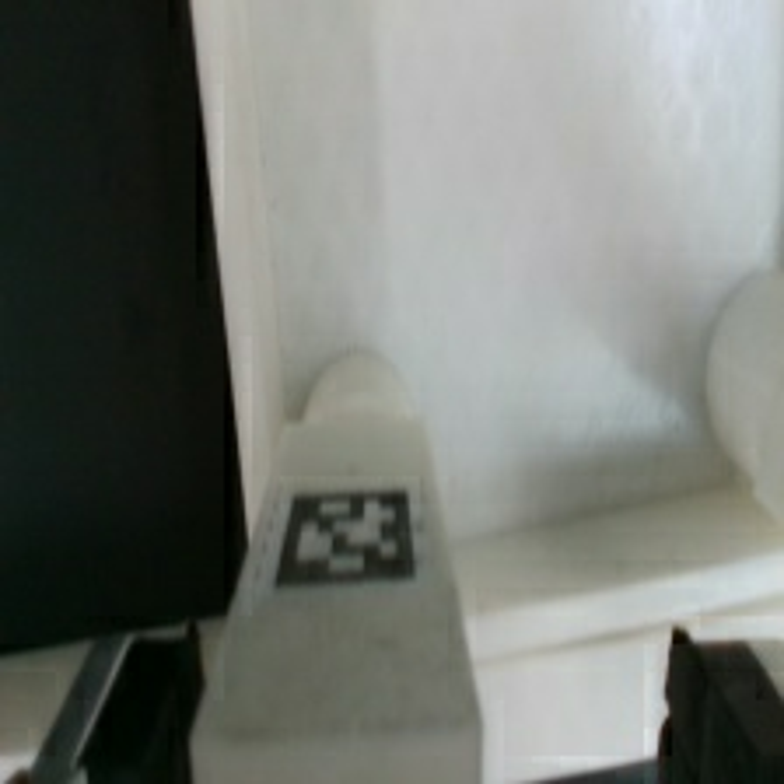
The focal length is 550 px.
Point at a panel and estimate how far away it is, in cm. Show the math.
Position in the image: (526, 316)
Edge pixels: (278, 267), (754, 267)
Apparent size = 754 - 278 = 476 px
Actual size ≈ 13.1 cm
Distance from the camera = focal length * actual size / apparent size = 550 * 13.1 / 476 = 15.1 cm
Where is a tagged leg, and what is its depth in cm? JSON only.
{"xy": [351, 561], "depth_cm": 8.4}
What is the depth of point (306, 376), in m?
0.15
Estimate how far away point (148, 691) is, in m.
0.07
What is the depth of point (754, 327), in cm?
14.9
